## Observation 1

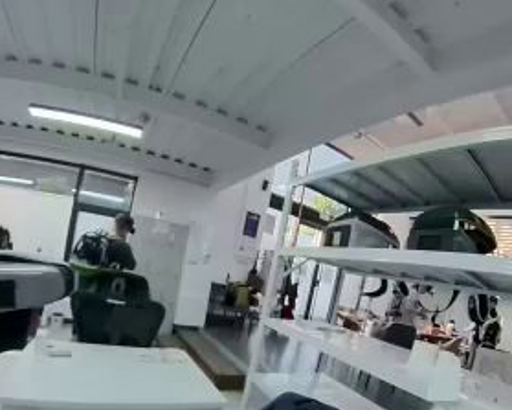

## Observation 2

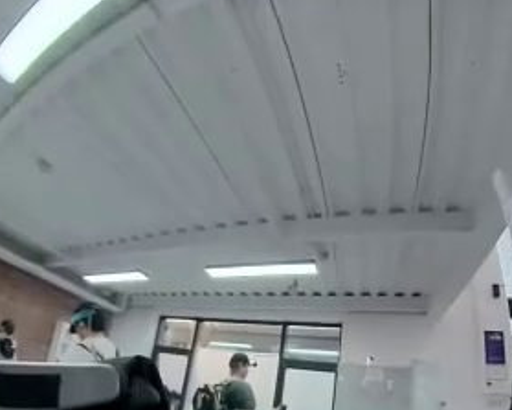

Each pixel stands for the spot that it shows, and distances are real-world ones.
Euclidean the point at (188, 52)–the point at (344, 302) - 361 cm
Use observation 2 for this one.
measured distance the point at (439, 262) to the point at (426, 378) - 136 cm
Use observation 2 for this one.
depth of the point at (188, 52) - 161 cm
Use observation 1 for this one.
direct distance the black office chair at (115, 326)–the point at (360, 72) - 244 cm
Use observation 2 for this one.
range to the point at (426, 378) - 257 cm
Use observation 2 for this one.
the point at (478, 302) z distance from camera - 323 cm
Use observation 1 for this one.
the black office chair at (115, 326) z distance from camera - 132 cm
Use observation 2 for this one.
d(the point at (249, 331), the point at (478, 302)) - 358 cm
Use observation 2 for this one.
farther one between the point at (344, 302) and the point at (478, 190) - the point at (344, 302)
